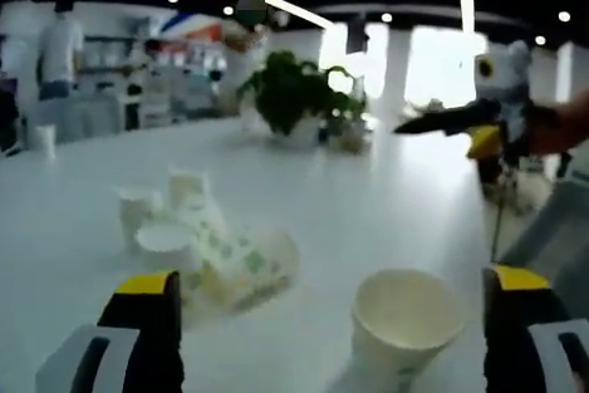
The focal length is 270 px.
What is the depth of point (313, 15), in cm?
525.9
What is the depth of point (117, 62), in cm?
348.2
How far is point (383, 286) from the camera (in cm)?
16.6
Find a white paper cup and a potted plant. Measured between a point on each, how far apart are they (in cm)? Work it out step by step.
White paper cup: pixel (140, 205), depth: about 23.0 cm
Potted plant: pixel (295, 98), depth: about 75.6 cm
Offset across the image: about 24.8 cm
Depth offset = 75.6 - 23.0 = 52.6 cm
Distance = sqrt(offset across the image^2 + depth offset^2) = sqrt(24.8^2 + 52.6^2) = 58.2 cm
